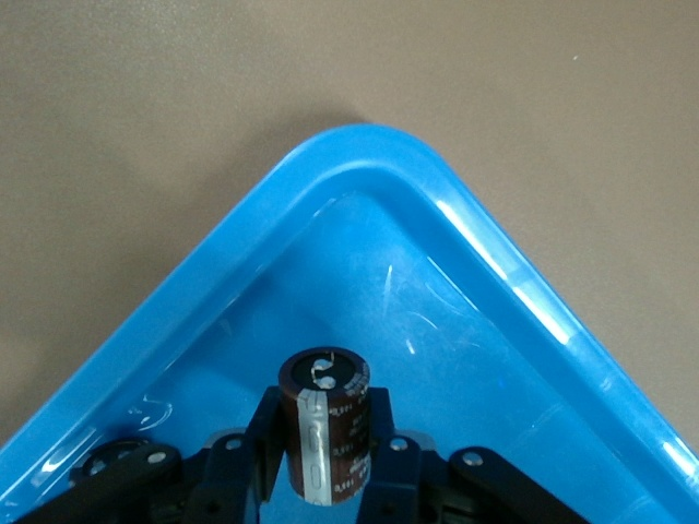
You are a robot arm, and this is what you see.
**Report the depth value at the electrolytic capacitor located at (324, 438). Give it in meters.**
Around 0.13 m.

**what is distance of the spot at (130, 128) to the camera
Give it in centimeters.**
Around 15 cm.

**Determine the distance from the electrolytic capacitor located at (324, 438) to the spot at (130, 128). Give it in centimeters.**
Around 13 cm.

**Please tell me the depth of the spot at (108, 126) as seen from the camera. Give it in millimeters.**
Around 151 mm.

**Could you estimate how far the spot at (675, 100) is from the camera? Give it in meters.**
Around 0.17 m.

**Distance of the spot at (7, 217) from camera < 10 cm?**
Nope.

